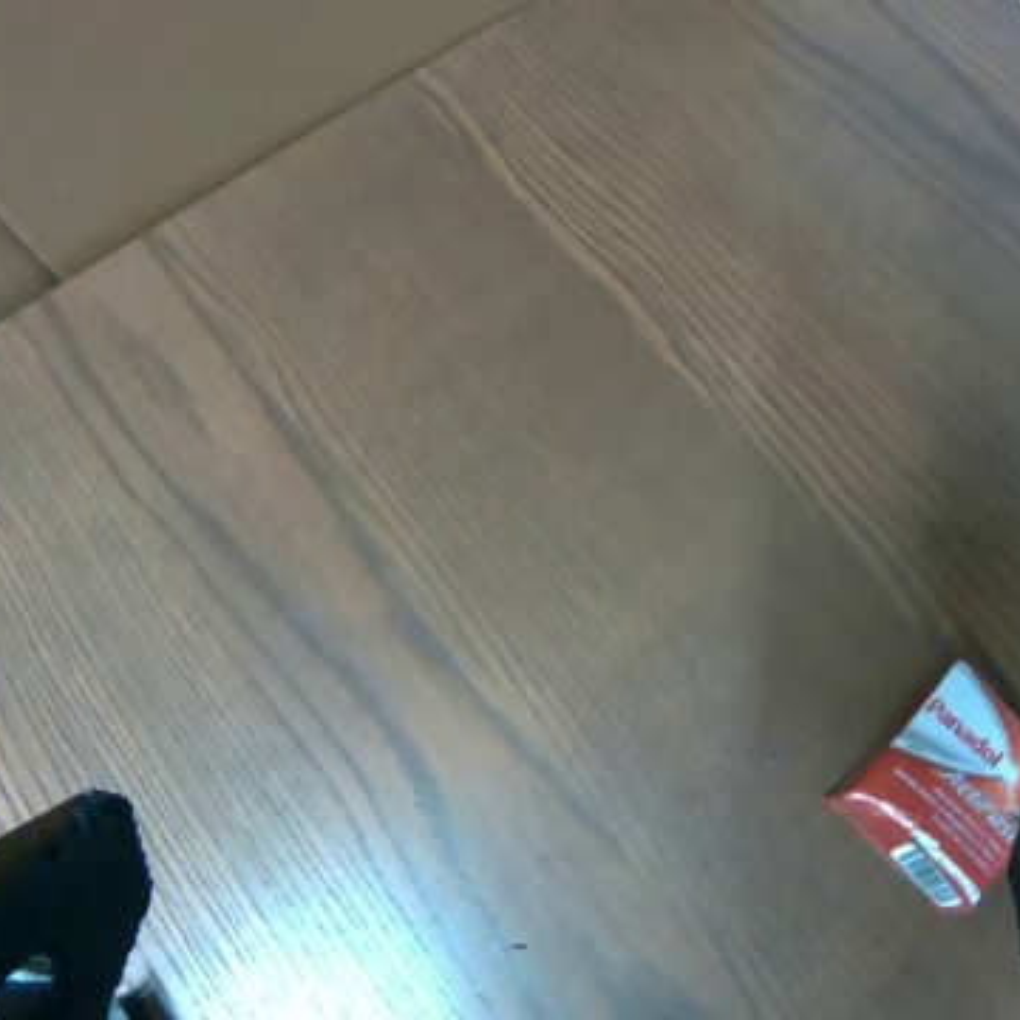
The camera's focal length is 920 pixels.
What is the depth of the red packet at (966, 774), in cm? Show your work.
Actual size ≈ 8.4 cm
Edges: (892, 863), (1015, 718)
Size in pixels = √((1015 - 892)² + (863 - 718)²) = 190 px
Distance = focal length × actual size / size in pixels = 920 × 8.4 / 190 = 40.7 cm
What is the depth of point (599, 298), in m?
0.521
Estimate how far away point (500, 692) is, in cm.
44.8
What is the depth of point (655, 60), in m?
0.579
